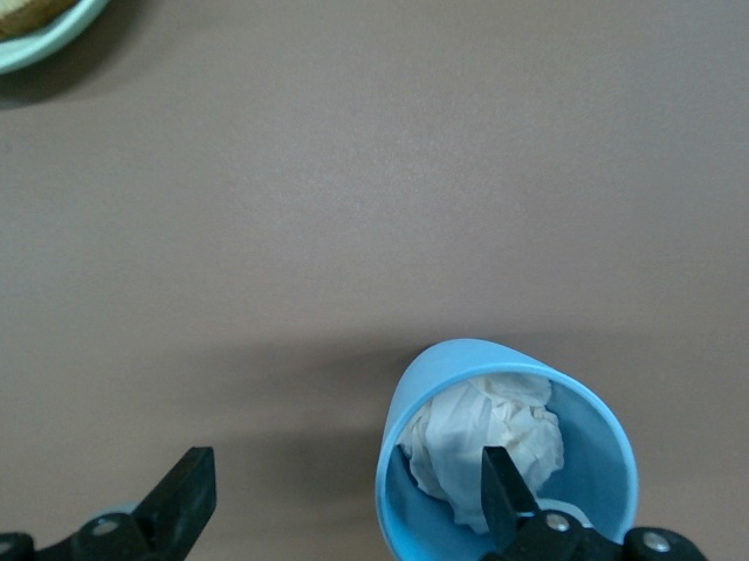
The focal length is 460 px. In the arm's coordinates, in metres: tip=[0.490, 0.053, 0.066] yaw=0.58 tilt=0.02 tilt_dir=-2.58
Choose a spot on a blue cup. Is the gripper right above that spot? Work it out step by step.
Blue cup: pixel (597, 479)
Spot straight below the gripper: (362, 391)
Offset right in the picture ≈ 0.087 m
Offset up in the picture ≈ -0.007 m
Picture right, in the arm's axes = (cos(yaw), sin(yaw)) = (cos(0.58), sin(0.58)) = (0.836, 0.548)
Picture up, in the arm's axes = (-sin(yaw), cos(yaw)) = (-0.548, 0.836)
Move = offset right · picture right + offset up · picture up = 0.087 · (0.836, 0.548) + (-0.007) · (-0.548, 0.836) = (0.077, 0.042) m
Target = tip + move = (0.490, 0.053) + (0.077, 0.042) = (0.567, 0.095) m
Length of the move = √(0.077² + 0.042²) = 0.088 m
Lined up (within 0.02 m)? 0.088 ≥ 0.02, so no
